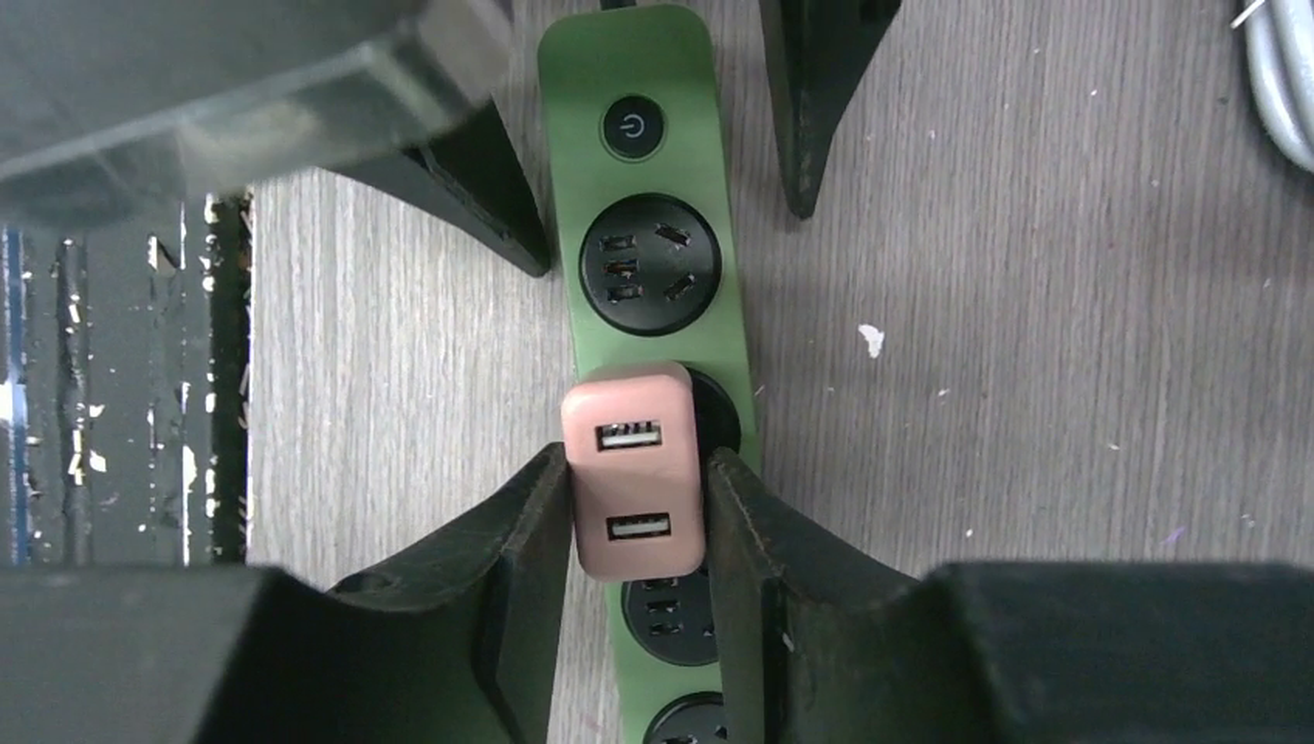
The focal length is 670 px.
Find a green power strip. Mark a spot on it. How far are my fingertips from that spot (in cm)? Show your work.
Where the fingertips would meet: pixel (635, 461), depth ≈ 14.9 cm
Green power strip: pixel (622, 58), depth ≈ 17.0 cm
Ahead = object depth - fingertip depth = 17.0 - 14.9 = 2.1 cm
Right of the fingertips ≈ -0.4 cm
Down from the fingertips ≈ -10.0 cm
Straight-line distance = √(ahead² + right² + down²) = √(2.1² + (-0.4)² + (-10.0)²) = 10.2 cm
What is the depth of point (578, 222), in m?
0.173
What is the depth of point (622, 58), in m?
0.170
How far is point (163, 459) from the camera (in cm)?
20.9
